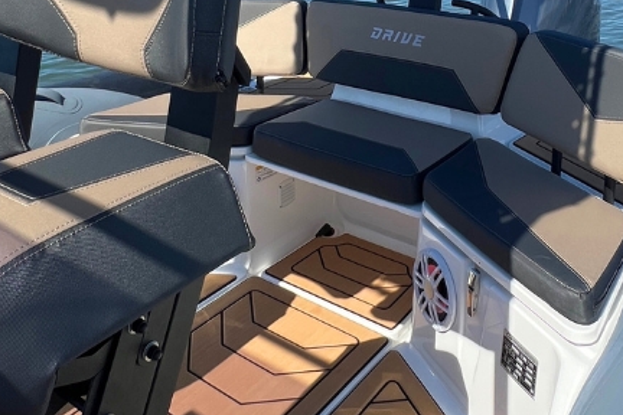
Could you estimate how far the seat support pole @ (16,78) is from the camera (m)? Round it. About 1.7 meters
